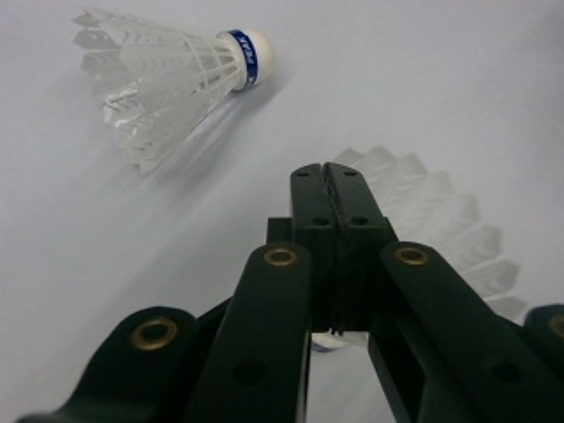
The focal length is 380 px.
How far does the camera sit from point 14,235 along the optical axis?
0.543 feet

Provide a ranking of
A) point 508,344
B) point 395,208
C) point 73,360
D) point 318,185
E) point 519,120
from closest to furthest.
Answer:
point 508,344 → point 318,185 → point 73,360 → point 395,208 → point 519,120

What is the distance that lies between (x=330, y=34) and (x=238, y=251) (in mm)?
129

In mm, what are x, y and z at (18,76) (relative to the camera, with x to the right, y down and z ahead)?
(-125, -64, 185)

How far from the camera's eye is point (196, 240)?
0.566 feet

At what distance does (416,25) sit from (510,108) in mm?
71

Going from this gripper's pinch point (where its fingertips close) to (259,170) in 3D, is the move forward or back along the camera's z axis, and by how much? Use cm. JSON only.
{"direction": "forward", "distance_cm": 7.3}

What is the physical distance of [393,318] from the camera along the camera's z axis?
0.07 metres

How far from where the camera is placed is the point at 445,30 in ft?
0.71

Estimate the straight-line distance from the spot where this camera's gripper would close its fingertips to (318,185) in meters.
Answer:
0.01

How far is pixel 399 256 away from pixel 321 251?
0.70 inches

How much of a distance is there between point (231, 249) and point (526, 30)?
0.712 feet

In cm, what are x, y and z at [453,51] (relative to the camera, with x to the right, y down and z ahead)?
(9.8, -9.1, 21.4)

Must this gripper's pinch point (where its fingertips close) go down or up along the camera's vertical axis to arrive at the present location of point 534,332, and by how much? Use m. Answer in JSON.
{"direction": "down", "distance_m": 0.017}

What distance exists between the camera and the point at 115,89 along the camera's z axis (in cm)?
18.4

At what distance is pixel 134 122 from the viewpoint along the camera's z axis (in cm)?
18.2

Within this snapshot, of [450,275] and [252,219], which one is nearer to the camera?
[450,275]

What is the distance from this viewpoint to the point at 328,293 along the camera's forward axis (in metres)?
0.09

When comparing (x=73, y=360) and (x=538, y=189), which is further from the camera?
(x=538, y=189)

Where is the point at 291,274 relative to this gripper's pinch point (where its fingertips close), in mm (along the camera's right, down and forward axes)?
(-12, 10, -37)

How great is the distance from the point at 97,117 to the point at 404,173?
0.15 metres

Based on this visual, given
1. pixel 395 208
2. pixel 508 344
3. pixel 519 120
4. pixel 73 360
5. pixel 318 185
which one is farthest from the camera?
pixel 519 120

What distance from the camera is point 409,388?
0.07 meters

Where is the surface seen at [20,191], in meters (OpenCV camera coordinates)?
(-0.114, -0.009, 0.171)

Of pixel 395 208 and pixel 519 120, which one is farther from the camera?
pixel 519 120

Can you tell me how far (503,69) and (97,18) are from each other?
208 mm

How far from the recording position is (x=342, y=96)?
199mm
